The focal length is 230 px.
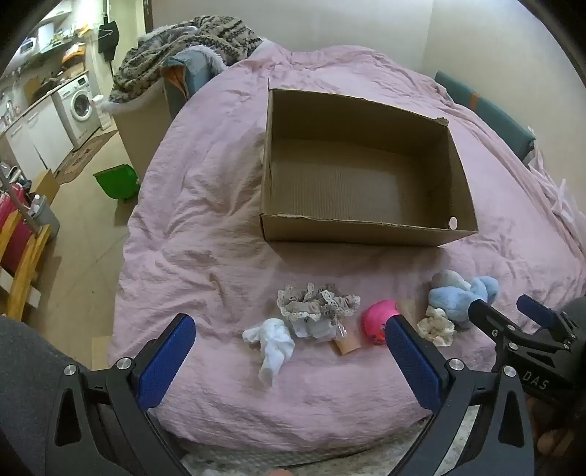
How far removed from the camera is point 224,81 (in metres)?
0.500

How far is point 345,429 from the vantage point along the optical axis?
0.146m

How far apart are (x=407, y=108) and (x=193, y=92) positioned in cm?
84.4

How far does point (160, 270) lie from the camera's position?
258mm

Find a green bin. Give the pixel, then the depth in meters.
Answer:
(117, 181), 0.849 meters

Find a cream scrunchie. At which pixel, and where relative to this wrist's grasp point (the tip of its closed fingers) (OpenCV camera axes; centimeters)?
(438, 326), offset (16.0, 4.9, 6.5)

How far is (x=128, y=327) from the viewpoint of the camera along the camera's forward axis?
21.4 centimetres

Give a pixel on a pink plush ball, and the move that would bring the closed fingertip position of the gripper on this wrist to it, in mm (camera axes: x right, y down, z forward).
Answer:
(377, 317), offset (92, 37, 86)

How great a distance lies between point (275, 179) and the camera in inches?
12.68

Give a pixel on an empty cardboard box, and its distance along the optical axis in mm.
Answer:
(366, 227), 223 mm

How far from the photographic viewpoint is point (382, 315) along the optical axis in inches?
8.43

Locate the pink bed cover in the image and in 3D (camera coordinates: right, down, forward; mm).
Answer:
(205, 220), at (-120, -41, 303)

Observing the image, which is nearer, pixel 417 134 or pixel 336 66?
pixel 417 134

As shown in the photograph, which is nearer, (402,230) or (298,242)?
(402,230)

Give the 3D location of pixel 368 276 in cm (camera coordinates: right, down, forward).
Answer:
(9.8, 3.5, 26.8)

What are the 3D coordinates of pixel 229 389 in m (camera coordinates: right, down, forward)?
(-0.056, 0.130, 0.174)

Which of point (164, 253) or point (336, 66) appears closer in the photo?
point (164, 253)

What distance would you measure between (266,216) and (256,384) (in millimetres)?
158

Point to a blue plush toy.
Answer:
(462, 297)

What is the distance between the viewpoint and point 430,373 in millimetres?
60

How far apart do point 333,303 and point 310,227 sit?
81mm

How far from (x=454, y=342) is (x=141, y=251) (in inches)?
17.30

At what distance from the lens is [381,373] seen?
18.9 centimetres
